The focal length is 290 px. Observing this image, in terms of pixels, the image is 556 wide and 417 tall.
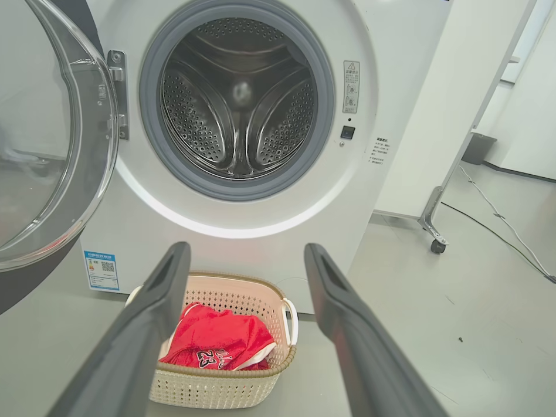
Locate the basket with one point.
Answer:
(220,387)

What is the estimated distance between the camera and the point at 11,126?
30.1 cm

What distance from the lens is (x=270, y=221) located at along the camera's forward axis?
578 millimetres

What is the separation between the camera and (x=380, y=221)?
132.8 cm

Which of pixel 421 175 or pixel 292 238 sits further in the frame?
pixel 421 175

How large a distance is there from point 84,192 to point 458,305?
3.558 ft

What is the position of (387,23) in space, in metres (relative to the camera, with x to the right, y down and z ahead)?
(0.156, -0.267, 0.440)

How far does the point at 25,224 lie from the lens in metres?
0.31

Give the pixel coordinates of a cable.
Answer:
(538,269)

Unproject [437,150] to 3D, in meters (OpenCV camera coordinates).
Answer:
(0.623, -0.226, 1.205)

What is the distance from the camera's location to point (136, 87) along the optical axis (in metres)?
0.46

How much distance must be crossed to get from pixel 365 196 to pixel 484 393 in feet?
1.83

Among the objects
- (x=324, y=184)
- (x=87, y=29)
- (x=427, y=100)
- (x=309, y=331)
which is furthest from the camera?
(x=427, y=100)

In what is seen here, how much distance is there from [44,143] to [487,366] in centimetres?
105.1

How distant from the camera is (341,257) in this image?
0.63m

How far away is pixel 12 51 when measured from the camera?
0.904ft

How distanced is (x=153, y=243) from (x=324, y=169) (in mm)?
369

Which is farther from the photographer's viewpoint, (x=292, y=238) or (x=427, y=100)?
(x=427, y=100)

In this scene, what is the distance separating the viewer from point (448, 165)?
1.23 m
